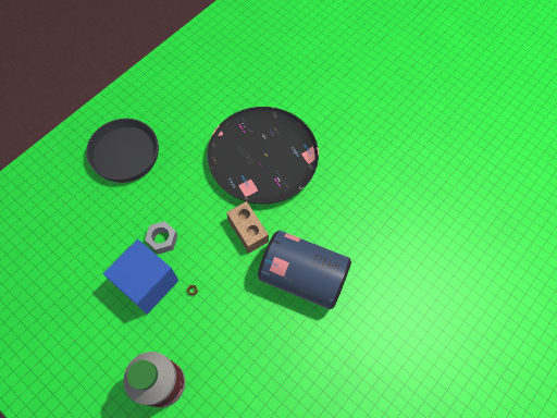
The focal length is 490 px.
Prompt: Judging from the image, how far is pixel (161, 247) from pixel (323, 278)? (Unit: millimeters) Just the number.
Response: 234

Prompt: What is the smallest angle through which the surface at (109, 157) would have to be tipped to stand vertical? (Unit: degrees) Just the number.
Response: 90

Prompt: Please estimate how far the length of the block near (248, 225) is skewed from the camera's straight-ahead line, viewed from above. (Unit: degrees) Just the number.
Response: 35

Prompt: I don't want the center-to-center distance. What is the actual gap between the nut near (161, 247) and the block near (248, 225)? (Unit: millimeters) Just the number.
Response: 77

